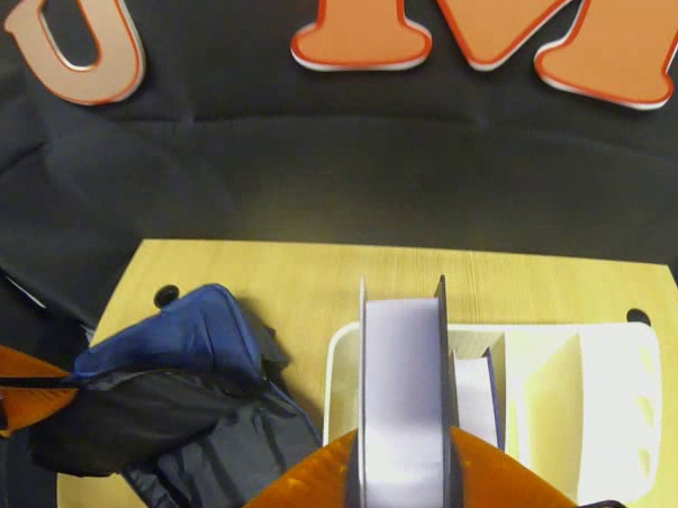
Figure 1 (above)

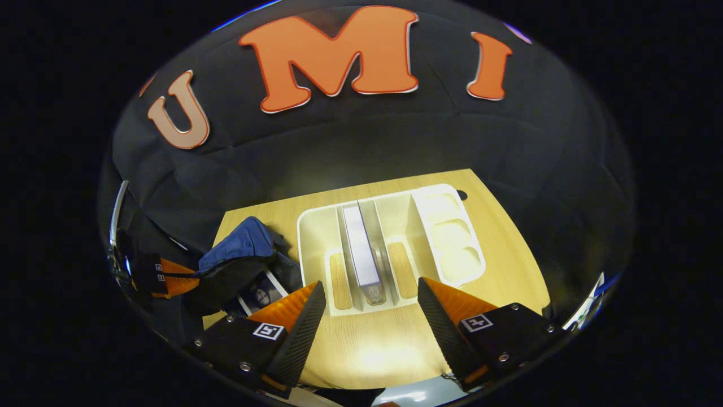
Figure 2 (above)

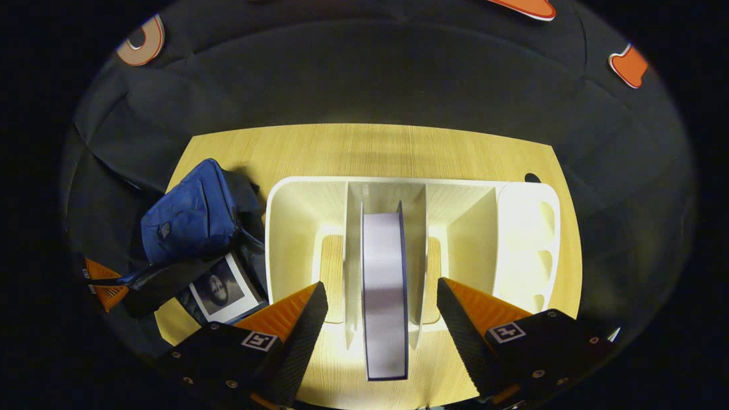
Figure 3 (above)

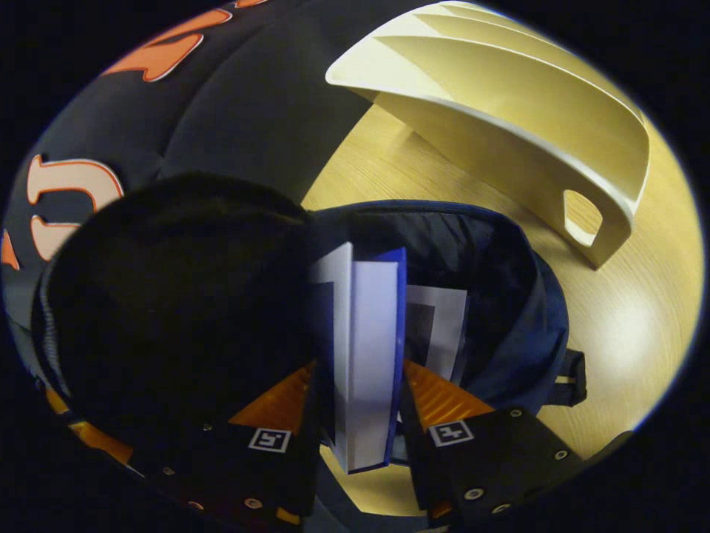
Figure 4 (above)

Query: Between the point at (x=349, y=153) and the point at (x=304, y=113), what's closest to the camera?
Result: point at (x=304, y=113)
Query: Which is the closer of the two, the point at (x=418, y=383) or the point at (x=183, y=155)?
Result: point at (x=418, y=383)
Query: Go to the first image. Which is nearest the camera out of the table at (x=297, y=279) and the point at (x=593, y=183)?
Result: point at (x=593, y=183)
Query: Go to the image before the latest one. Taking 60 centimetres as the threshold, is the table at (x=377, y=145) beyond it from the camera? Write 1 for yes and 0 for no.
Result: 0
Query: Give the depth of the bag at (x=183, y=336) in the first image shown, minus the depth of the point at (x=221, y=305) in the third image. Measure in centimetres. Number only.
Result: 15.9
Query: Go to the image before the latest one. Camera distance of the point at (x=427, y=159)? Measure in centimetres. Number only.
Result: 41.8
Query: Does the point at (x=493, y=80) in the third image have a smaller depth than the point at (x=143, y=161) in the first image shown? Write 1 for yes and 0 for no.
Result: 1
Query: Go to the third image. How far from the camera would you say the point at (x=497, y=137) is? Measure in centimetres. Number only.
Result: 43.6
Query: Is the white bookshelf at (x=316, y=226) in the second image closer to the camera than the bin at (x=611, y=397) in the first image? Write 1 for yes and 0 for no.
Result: 0
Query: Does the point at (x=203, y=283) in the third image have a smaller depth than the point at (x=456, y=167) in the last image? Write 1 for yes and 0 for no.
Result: 0
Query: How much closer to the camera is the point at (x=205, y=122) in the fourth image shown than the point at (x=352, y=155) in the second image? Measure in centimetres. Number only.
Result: 25.7
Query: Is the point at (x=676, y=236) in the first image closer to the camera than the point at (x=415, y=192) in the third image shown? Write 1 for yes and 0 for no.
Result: 0
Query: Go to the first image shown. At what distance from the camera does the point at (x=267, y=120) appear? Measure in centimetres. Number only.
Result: 40.2
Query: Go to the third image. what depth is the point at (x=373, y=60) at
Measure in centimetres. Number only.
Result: 23.0
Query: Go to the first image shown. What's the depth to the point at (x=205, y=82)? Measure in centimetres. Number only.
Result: 35.2
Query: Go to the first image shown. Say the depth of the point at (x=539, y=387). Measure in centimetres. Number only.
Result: 36.3
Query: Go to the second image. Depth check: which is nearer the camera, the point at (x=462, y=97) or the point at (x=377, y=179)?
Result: point at (x=462, y=97)
